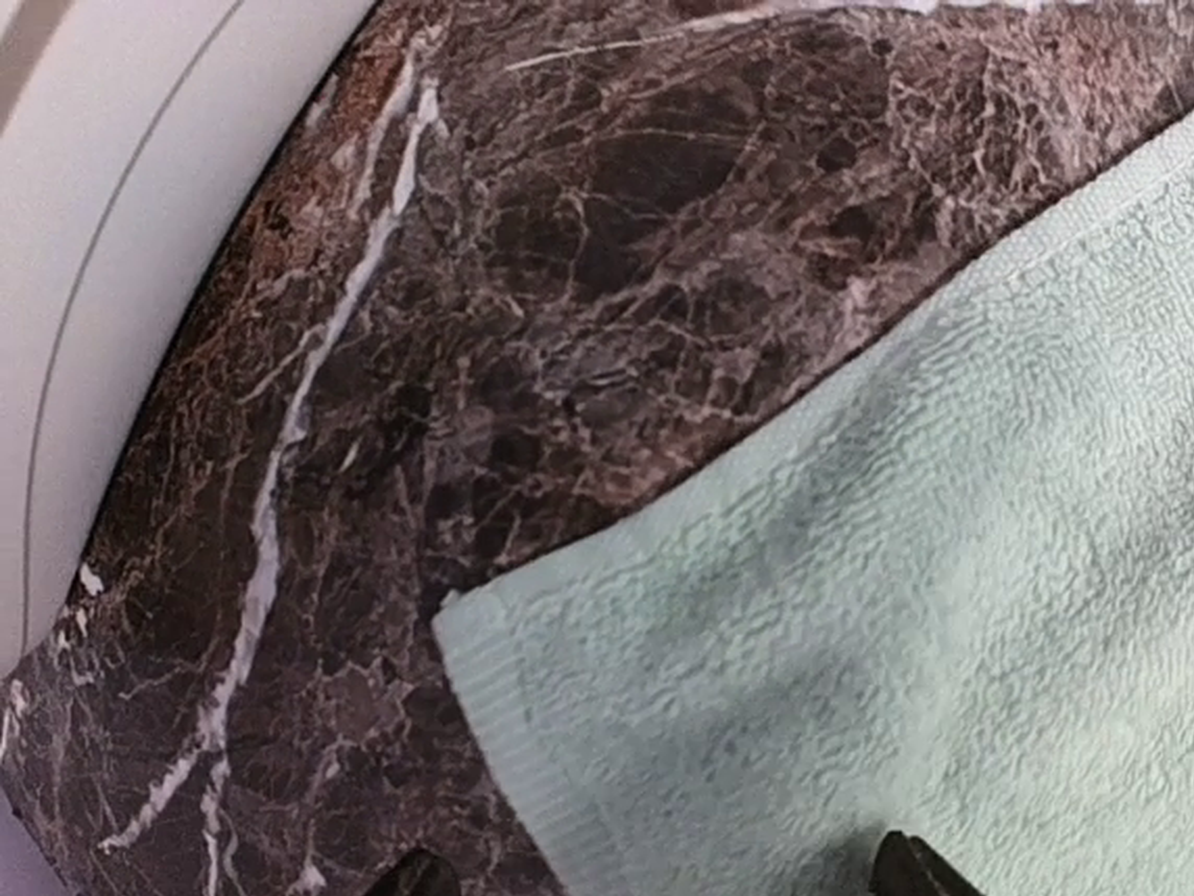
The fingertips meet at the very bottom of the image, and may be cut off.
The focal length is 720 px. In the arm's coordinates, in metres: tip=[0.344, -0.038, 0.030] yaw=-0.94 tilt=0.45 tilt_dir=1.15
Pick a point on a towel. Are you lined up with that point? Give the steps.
Towel: pixel (998, 604)
Where the gripper would land: (685, 843)
Error right in the picture ≈ 0.046 m
Error up in the picture ≈ 0.039 m
Picture right, in the arm's axes = (cos(yaw), sin(yaw)) = (cos(-0.94), sin(-0.94)) = (0.590, -0.808)
Picture up, in the arm's axes = (-sin(yaw), cos(yaw)) = (0.808, 0.590)
Move = error right · picture right + error up · picture up = 0.046 · (0.590, -0.808) + 0.039 · (0.808, 0.590) = (0.059, -0.014) m
Goal = tip + move = (0.344, -0.038) + (0.059, -0.014) = (0.403, -0.052) m
Length of the move = √(0.059² + (-0.014)²) = 0.061 m
Lined up (within 0.02 m)? 0.061 ≥ 0.02, so no
